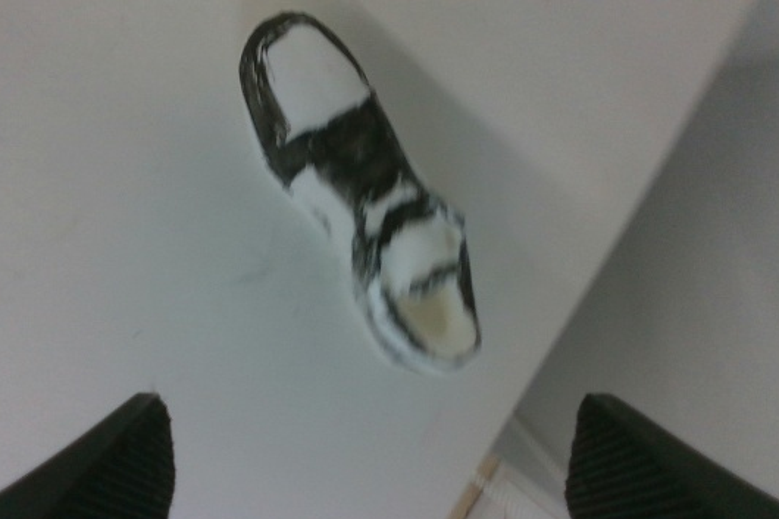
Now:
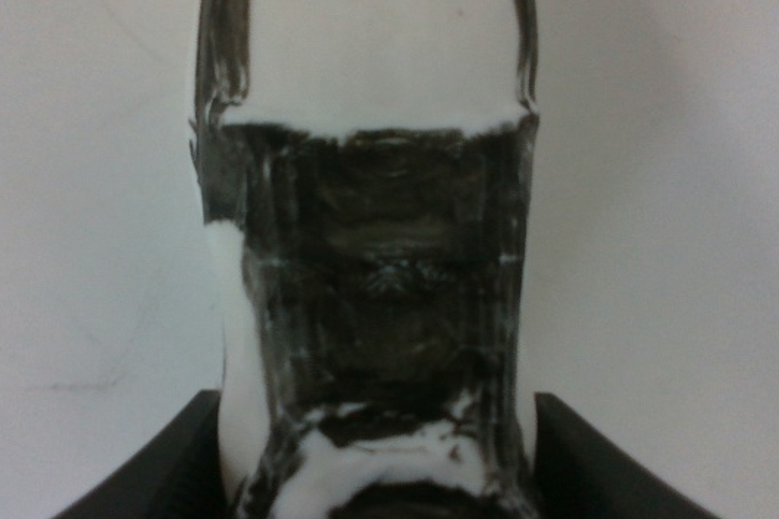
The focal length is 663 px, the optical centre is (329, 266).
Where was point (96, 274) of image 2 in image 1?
[257, 236]
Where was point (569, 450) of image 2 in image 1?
on the gripper
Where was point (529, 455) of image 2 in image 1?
on the gripper
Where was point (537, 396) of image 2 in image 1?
on the gripper
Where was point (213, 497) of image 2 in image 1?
on the gripper
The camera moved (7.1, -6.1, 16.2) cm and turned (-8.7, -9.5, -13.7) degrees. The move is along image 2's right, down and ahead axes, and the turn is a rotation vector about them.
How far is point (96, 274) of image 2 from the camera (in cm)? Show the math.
Match in image 1: (257, 236)
Lens distortion: small
Corrected for the turn = (257, 236) rotated by (8.7, 9.5, 13.7) degrees = (388, 131)
Parallax in x = 388 − 96 = 292 px
Pixels from centre = 388 − 329 = 59 px
Depth = (focal length × move right − pixels from centre × move ahead) ÷ parallax = (663 × 7.1 − 59 × 16.2) ÷ 292 = (4707.3 − 955.8) ÷ 292 = 3751.5 ÷ 292 = 12.8 cm
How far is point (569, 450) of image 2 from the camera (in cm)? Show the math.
Match in image 1: it moves with the camera, so can't triangulate
Depth ≈ 9.3 cm
